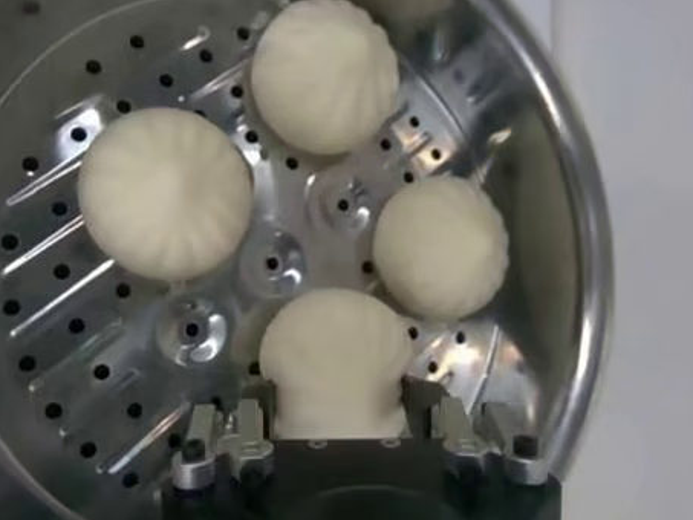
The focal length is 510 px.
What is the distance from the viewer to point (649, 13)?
0.47 meters

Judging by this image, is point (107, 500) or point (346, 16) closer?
point (107, 500)

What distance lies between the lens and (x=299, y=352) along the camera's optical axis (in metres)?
0.23

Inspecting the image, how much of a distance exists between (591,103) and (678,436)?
330mm

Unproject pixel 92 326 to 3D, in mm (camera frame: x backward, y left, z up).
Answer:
(-218, 114, -30)

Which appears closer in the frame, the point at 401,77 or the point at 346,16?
the point at 346,16

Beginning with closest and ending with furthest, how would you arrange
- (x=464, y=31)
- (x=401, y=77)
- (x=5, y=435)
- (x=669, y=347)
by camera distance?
(x=5, y=435) → (x=464, y=31) → (x=401, y=77) → (x=669, y=347)

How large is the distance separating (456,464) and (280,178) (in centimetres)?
16.6

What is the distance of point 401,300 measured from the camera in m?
0.26

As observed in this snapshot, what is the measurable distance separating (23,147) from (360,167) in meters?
0.16

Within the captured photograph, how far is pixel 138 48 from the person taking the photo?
9.64 inches

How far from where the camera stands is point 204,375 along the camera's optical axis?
235 mm

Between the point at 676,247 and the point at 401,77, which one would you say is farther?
the point at 676,247

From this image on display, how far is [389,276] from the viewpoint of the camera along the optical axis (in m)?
0.26

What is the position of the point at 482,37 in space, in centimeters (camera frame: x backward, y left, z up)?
(-24.6, -6.4, 10.6)

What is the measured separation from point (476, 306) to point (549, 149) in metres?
0.09

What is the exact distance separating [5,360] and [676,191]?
0.55m

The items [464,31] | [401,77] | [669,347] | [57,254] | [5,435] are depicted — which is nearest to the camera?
[5,435]

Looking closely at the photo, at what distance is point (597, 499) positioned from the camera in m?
0.45

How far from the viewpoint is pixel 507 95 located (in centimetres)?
25.8

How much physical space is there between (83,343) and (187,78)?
0.447 feet

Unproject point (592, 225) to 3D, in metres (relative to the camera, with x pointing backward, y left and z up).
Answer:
(-0.243, -0.115, 0.016)

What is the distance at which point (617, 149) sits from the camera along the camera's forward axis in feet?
1.56
